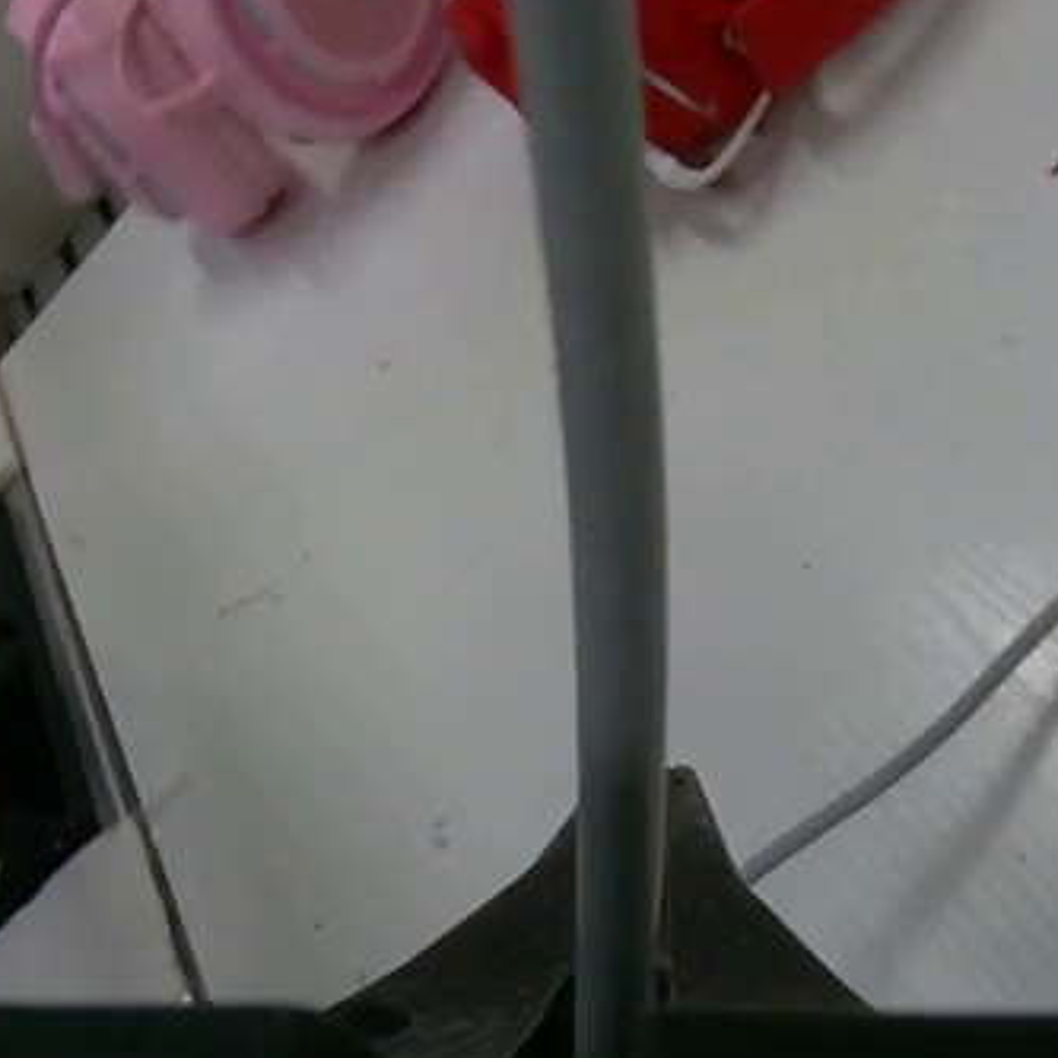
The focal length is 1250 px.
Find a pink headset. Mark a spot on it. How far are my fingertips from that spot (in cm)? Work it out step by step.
Where the fingertips would meet: at (649, 796), depth ≈ 14.9 cm
Pink headset: at (265, 11), depth ≈ 39.0 cm
Forward = object depth - fingertip depth = 39.0 - 14.9 = 24.1 cm
Right of the fingertips ≈ -13.1 cm
Down from the fingertips ≈ -21.6 cm
Total distance = √(forward² + right² + down²) = √(24.1² + (-13.1)² + (-21.6)²) = 34.9 cm
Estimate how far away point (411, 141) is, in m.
0.445
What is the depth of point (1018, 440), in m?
0.268
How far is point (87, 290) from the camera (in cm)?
54.1
